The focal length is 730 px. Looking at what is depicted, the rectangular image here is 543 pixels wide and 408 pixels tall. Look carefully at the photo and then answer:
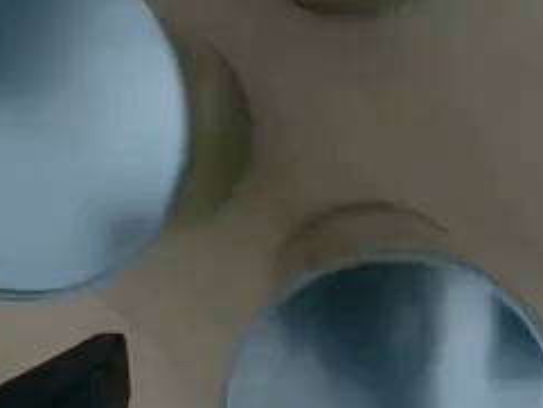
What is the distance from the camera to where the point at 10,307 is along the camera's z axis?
11.31 inches

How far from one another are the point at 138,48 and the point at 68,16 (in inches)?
0.54

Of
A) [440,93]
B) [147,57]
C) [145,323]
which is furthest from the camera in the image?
[145,323]

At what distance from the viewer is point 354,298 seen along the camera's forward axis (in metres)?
0.134

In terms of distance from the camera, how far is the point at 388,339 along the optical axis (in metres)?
0.134

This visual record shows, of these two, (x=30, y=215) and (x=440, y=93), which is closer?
(x=30, y=215)

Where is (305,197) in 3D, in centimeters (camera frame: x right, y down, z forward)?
(1.3, -0.2, 26.7)

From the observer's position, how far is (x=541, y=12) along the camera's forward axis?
249 millimetres

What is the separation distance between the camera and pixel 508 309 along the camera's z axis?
132mm

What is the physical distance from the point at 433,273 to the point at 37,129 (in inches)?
3.08

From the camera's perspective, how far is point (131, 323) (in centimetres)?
28.4

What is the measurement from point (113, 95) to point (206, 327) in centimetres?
16.0

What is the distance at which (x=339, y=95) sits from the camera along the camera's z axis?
0.858 feet

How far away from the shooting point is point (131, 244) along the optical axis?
138 mm

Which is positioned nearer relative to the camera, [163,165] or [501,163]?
[163,165]

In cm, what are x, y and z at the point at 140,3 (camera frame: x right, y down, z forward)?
(-2.3, -3.6, 13.5)

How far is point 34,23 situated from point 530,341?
108 millimetres

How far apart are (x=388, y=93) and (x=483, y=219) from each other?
0.057 m

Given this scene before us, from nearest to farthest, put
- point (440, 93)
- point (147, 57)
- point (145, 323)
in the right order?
point (147, 57)
point (440, 93)
point (145, 323)

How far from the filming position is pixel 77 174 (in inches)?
5.44

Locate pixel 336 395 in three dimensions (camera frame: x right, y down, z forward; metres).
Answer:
(0.012, 0.036, 0.135)

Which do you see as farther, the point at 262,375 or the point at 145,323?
the point at 145,323
